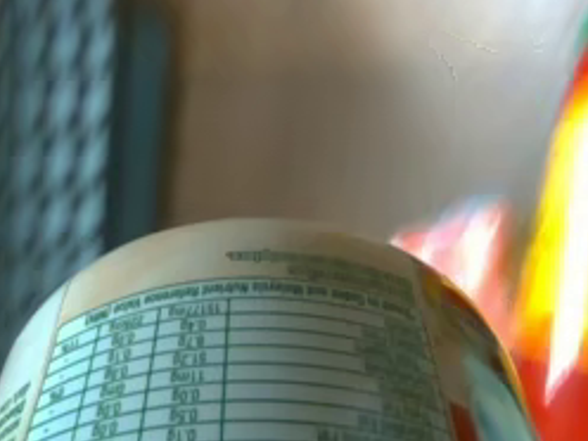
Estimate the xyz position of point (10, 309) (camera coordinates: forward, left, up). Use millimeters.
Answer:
(461, 172, -54)

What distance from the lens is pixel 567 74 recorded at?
0.928ft

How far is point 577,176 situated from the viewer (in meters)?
0.23

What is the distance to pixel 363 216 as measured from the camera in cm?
36.7

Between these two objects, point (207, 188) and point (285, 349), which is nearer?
point (285, 349)

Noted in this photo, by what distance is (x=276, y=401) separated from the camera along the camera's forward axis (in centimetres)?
6.8

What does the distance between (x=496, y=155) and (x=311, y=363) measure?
252 mm

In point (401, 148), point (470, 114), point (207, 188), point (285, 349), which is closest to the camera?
point (285, 349)

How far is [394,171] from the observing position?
35.1 cm

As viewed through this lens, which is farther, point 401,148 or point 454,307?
point 401,148

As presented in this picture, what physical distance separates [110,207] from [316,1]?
19.8 centimetres

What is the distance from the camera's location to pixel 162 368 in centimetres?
7.2

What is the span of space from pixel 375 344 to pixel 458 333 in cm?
1.3

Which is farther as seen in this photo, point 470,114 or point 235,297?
point 470,114

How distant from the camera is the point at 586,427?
0.22 metres

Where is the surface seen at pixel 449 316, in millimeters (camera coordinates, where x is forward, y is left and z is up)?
(86, -17, -11)

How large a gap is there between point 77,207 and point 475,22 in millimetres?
275

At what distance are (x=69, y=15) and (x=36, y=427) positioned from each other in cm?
41.3

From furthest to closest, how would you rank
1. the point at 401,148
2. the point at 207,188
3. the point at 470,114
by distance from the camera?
the point at 207,188
the point at 401,148
the point at 470,114

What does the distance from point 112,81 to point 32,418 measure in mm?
424

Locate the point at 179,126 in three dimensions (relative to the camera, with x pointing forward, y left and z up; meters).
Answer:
(0.495, 0.075, 0.061)

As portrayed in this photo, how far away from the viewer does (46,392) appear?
0.08 meters

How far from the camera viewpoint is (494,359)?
87 mm
